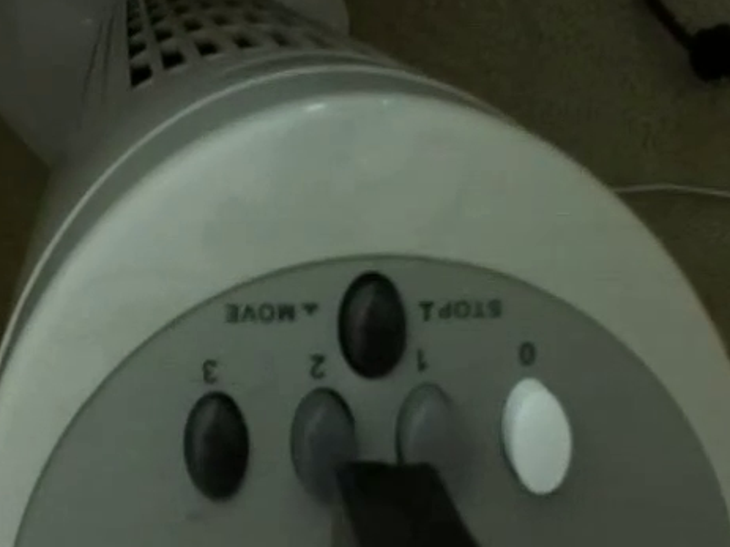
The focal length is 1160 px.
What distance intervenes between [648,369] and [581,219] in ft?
0.090

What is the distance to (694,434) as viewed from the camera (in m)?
0.203

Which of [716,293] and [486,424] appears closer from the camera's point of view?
[486,424]

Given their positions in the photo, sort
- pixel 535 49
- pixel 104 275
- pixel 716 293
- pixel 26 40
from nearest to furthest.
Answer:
1. pixel 104 275
2. pixel 26 40
3. pixel 535 49
4. pixel 716 293

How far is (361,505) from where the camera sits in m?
0.153

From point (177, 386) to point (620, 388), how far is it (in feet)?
0.241

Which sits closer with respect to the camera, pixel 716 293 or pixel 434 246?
pixel 434 246

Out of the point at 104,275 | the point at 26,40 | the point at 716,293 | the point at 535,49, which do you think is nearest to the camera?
the point at 104,275

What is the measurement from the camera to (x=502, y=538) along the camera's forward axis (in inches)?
7.85

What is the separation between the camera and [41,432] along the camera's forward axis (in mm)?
188

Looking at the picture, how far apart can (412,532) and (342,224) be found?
0.062m

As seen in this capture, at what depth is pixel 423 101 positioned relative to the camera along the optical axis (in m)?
0.194

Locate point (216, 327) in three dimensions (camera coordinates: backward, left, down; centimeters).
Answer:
(-19.0, 2.5, 0.9)

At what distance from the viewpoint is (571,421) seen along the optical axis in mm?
199

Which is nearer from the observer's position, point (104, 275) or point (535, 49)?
point (104, 275)

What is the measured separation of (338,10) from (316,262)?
0.715m

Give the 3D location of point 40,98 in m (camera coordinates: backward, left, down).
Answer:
(-0.850, 0.241, -0.131)

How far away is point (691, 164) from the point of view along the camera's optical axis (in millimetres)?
993

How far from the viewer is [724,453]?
0.204m

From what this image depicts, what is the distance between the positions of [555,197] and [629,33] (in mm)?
787

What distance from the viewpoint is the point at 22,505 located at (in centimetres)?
18.9

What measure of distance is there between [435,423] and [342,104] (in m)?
0.054

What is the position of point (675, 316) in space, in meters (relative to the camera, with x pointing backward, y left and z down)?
(-0.201, -0.050, 0.008)
